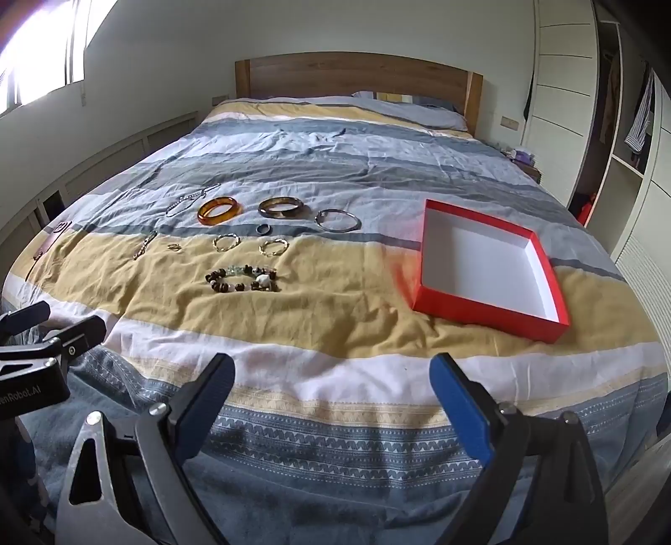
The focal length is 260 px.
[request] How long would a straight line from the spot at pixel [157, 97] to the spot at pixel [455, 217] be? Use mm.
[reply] 2092 millimeters
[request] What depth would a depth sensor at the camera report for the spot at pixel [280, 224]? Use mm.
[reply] 376 millimeters
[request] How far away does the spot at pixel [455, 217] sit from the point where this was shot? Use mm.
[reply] 379 millimeters
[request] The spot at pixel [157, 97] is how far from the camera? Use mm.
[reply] 1186 millimeters
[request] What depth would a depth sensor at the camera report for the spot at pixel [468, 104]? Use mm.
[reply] 1357 millimeters
